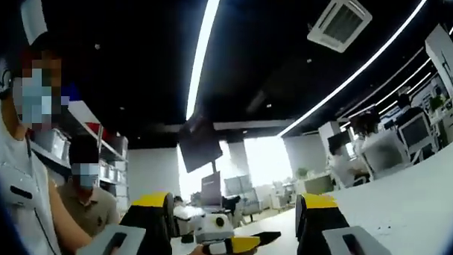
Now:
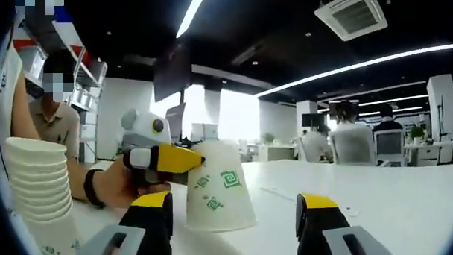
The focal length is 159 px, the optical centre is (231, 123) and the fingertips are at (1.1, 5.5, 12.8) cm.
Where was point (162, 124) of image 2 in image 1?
[222, 220]
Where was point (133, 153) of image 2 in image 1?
[212, 247]
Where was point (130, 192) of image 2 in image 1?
out of view
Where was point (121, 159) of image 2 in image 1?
[200, 249]
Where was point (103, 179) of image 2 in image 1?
out of view
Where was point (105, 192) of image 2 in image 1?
out of view
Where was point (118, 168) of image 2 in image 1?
out of view
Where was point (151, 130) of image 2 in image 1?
[216, 226]
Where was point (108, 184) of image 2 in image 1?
out of view
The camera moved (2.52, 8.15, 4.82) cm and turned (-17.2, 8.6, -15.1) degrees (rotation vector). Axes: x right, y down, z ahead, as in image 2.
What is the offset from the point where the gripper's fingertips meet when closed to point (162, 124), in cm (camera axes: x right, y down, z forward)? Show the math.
Same point in image 1: (222, 220)
Lens distortion: too large to triangulate
Depth by eye ~ 23.8 cm
Right of the camera ~ -11.3 cm
Down from the camera ~ 0.3 cm
From the fingertips = (right, down, depth) - fingertips = (-11.3, 0.3, 23.8) - (1.1, 5.5, 12.8) = (-12.4, -5.2, 11.0) cm
Would the fingertips close on that exact spot? no
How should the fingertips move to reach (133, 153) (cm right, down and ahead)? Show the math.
Same point in image 1: (212, 247)
Lens distortion: too large to triangulate
Depth by eye ~ 15.2 cm
Right of the camera ~ -11.1 cm
Down from the camera ~ 3.4 cm
From the fingertips = (right, down, depth) - fingertips = (-11.1, 3.4, 15.2) - (1.1, 5.5, 12.8) = (-12.2, -2.1, 2.4) cm
Would the fingertips close on that exact spot? no
